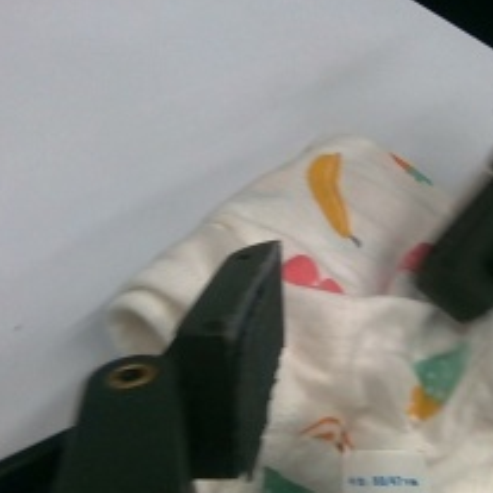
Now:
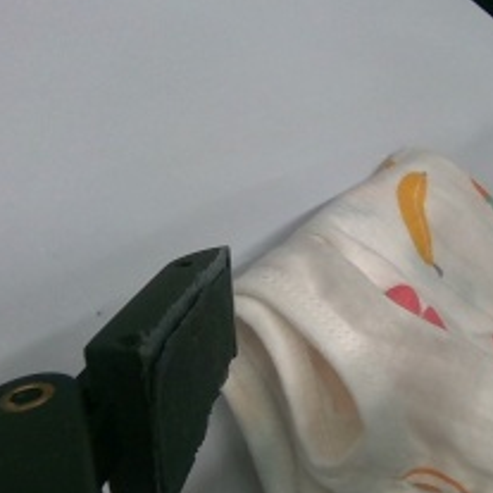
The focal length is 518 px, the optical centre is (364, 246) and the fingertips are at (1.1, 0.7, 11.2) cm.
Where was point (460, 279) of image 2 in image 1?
[380, 247]
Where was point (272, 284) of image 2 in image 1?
[161, 272]
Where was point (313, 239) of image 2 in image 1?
[211, 226]
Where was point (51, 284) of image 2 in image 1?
out of view
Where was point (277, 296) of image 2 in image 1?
[164, 282]
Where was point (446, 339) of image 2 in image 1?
[343, 303]
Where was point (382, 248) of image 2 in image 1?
[288, 227]
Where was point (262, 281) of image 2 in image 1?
[154, 271]
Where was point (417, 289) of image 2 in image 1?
[318, 259]
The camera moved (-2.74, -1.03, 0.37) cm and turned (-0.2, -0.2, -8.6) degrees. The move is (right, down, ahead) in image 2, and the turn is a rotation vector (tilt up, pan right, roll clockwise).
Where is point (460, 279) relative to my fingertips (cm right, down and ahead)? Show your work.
Match in image 1: (380, 247)
Lens distortion: small
Corrected for the turn = (380, 247) rotated by (0.2, 0.2, 8.6) degrees = (382, 248)
Disparity in x = 382 − 460 = -78 px
Pixels from centre = 382 − 364 = 18 px
Depth = (focal length × move right − pixels from centre × move ahead) ÷ disparity = (518 × (-2.74) − 18 × 0.37) ÷ (-78) = (-1419.32 − 6.66) ÷ (-78) = -1425.98 ÷ (-78) = 18.3 cm
Right of the camera = (x − centre x) × depth ÷ focal length = (460 − 364) × 18.3 ÷ 518 = 3.4 cm
Down from the camera = (y − centre y) × depth ÷ focal length = (279 − 246) × 18.3 ÷ 518 = 1.2 cm
From the fingertips = (right, down, depth) − fingertips = (3.4, 1.2, 18.3) − (1.1, 0.7, 11.2) = (2.3, 0.5, 7.1) cm
Between the fingers? no
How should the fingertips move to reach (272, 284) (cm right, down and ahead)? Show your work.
Match in image 1: (161, 272)
Lens distortion: small
Corrected for the turn = (161, 272) rotated by (0.2, 0.2, 8.6) degrees = (162, 240)
Disparity in x = 162 − 272 = -110 px
Pixels from centre = 162 − 364 = -202 px
Depth = (focal length × move right − pixels from centre × move ahead) ÷ disparity = (518 × (-2.74) − (-202) × 0.37) ÷ (-110) = (-1419.32 − (-74.74)) ÷ (-110) = -1344.58 ÷ (-110) = 12.2 cm
Right of the camera = (x − centre x) × depth ÷ focal length = (272 − 364) × 12.2 ÷ 518 = -2.2 cm
Down from the camera = (y − centre y) × depth ÷ focal length = (284 − 246) × 12.2 ÷ 518 = 0.9 cm
From the fingertips = (right, down, depth) − fingertips = (-2.2, 0.9, 12.2) − (1.1, 0.7, 11.2) = (-3.3, 0.2, 1.0) cm
Between the fingers? maybe
